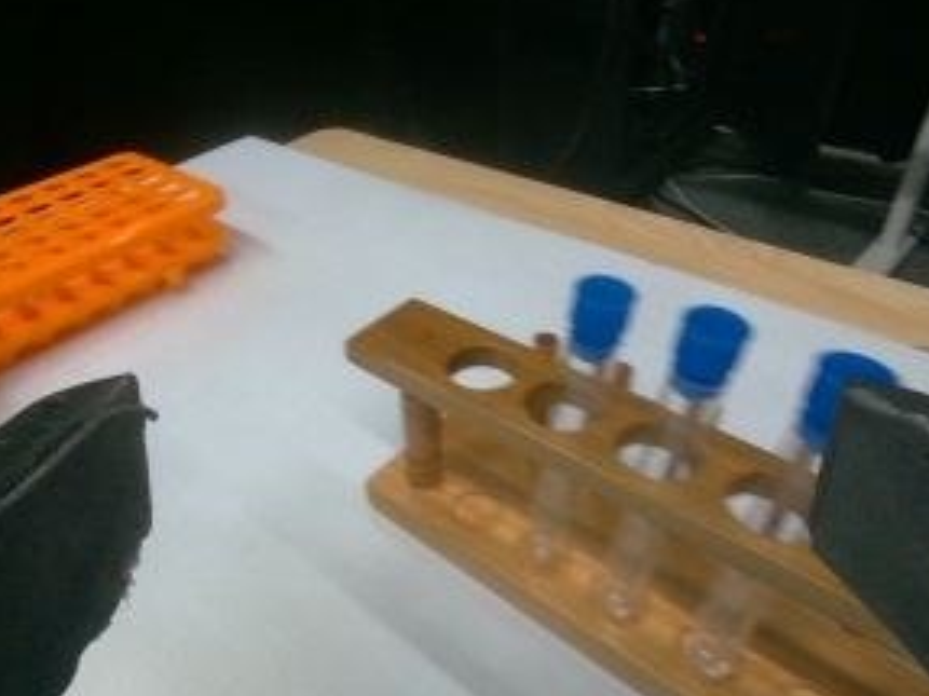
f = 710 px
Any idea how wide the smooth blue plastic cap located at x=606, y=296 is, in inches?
0.5 inches.
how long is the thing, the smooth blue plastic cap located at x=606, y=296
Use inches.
0.9 inches.
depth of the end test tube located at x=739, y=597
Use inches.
7.5 inches.
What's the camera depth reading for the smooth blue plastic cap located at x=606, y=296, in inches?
7.0 inches.
